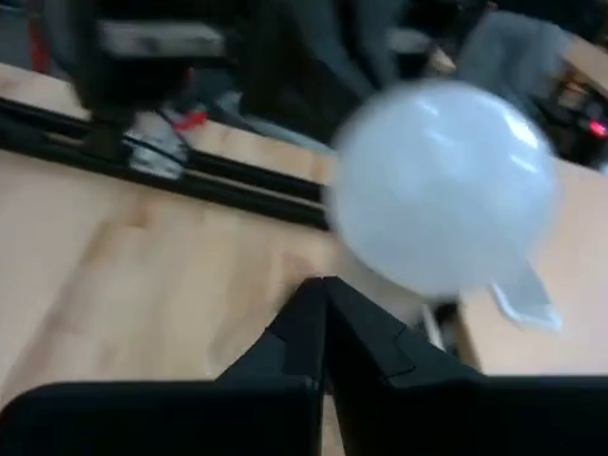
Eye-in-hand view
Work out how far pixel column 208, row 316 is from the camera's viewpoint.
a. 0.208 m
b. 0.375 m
b. 0.375 m
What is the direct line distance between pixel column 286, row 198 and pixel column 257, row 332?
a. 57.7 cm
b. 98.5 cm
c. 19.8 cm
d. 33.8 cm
c. 19.8 cm
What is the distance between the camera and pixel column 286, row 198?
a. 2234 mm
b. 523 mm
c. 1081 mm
b. 523 mm
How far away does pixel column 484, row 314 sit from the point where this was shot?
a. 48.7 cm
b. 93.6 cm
a. 48.7 cm
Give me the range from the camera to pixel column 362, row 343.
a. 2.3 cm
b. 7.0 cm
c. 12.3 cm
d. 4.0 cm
b. 7.0 cm
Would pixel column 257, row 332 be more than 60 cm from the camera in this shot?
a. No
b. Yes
a. No
